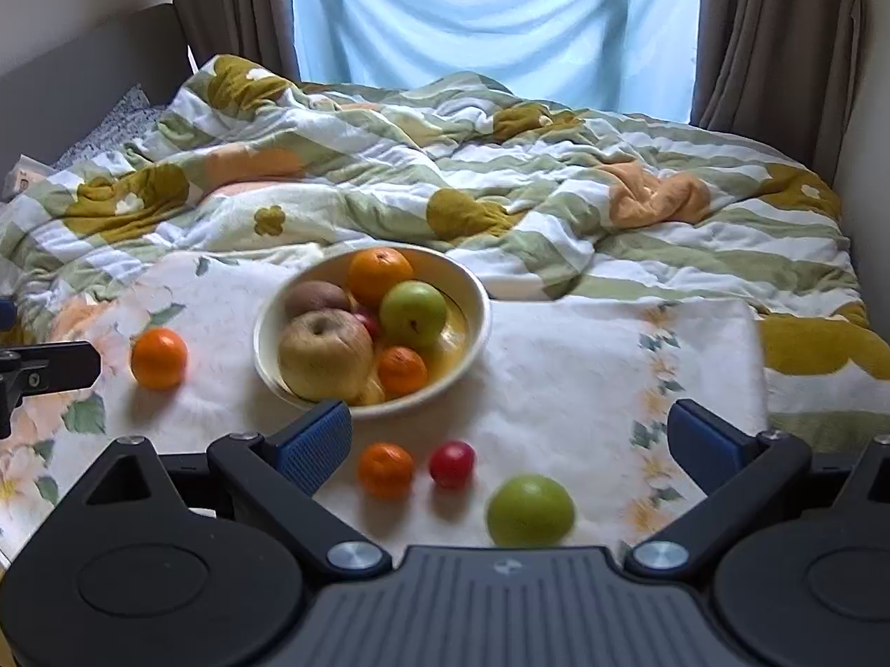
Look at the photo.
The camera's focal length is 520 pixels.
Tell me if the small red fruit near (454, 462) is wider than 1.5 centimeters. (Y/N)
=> Y
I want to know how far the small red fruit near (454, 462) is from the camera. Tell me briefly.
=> In camera coordinates, the small red fruit near (454, 462) has a depth of 32.0 centimeters.
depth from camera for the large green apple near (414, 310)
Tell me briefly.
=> The distance from the camera to the large green apple near (414, 310) is 39.4 centimeters.
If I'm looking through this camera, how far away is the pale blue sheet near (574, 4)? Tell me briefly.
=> The camera is separated from the pale blue sheet near (574, 4) by 136.5 centimeters.
